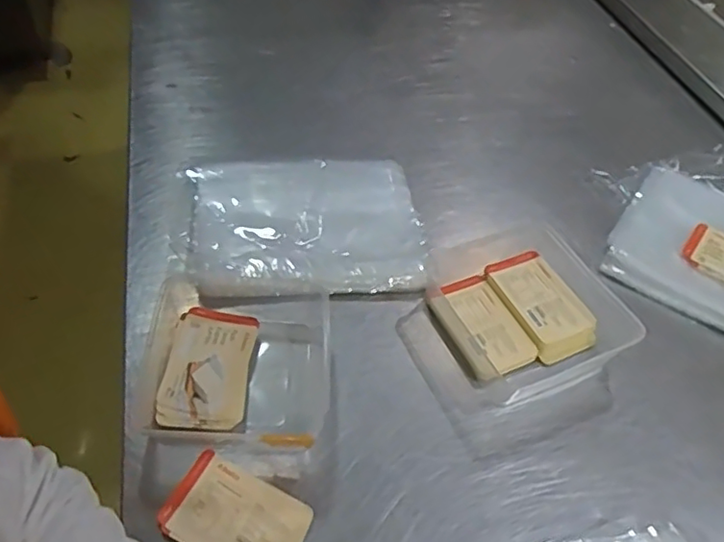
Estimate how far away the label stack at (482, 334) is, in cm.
73.8
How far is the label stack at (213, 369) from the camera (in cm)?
67.4
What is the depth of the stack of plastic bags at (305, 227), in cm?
82.9
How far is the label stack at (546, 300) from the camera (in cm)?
75.7
